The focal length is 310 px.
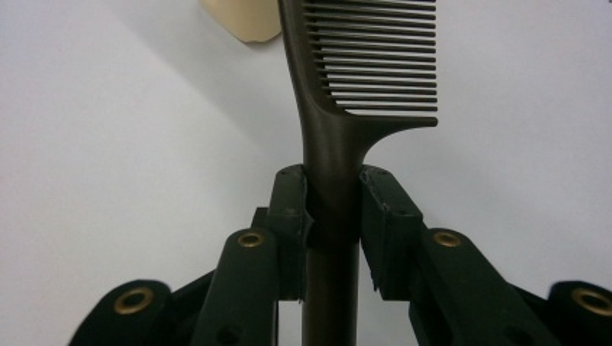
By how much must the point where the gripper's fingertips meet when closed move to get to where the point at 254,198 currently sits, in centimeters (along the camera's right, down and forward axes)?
(-3.9, 0.9, 7.2)

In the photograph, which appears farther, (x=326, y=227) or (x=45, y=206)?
(x=45, y=206)

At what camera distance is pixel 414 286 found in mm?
66

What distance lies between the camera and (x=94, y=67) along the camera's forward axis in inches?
8.69

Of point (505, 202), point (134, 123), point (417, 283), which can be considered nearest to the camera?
point (417, 283)

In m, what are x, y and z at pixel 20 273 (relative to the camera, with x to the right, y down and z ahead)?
(-0.158, 0.056, 0.173)

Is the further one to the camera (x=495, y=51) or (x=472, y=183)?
(x=495, y=51)

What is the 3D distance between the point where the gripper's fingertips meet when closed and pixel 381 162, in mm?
87

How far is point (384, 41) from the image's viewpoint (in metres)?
0.08

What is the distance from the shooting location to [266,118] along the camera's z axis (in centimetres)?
20.2

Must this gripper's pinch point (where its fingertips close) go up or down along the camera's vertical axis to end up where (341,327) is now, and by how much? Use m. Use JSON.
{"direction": "down", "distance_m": 0.033}

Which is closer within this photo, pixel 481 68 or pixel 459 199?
pixel 459 199

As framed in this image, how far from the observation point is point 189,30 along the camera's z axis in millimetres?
230

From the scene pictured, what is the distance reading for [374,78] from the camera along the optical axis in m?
0.08

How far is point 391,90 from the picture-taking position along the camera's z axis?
8.0 cm

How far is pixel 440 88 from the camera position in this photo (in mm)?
206

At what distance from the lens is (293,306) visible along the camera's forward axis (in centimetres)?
16.3

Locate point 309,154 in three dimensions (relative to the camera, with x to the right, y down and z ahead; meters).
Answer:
(0.001, -0.004, 0.079)

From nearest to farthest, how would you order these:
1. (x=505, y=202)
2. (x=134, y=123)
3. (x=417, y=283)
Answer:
1. (x=417, y=283)
2. (x=505, y=202)
3. (x=134, y=123)

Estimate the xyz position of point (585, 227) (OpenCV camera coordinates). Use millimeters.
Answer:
(156, 31, 174)

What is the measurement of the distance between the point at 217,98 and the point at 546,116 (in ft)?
0.70

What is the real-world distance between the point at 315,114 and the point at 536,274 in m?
0.17

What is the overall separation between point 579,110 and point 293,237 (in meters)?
0.23

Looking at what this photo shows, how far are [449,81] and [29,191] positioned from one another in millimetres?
274

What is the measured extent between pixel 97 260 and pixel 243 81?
13.9 cm

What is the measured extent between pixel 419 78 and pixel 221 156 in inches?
5.53

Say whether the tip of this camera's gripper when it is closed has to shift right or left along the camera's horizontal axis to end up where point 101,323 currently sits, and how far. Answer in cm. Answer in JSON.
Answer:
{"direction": "left", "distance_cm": 4.1}
